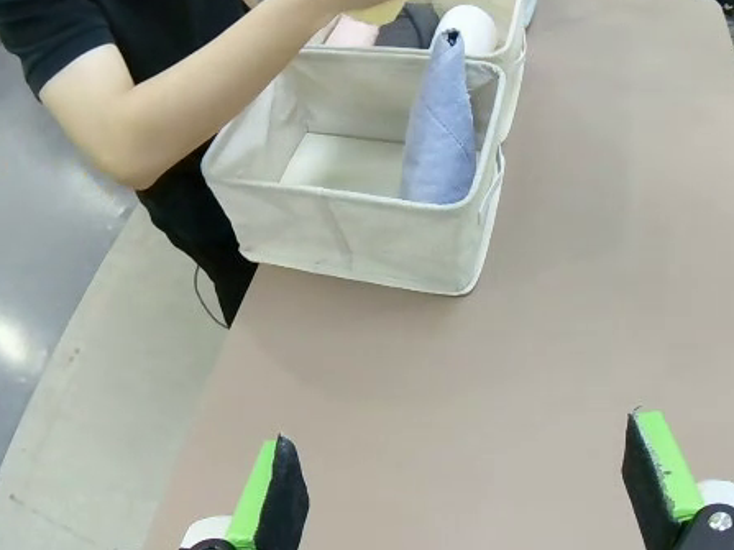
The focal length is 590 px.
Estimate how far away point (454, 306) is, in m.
0.619
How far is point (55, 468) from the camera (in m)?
1.458
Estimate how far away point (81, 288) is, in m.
1.816
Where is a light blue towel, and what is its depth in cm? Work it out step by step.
Location: (440, 133)
Edges: (411, 114), (471, 120)
Size in the image = sqrt((471 - 411)^2 + (120 - 114)^2) = 60 px
Actual size ≈ 6.3 cm
Depth = focal length * actual size / size in the image = 590 * 6.3 / 60 = 62.0 cm
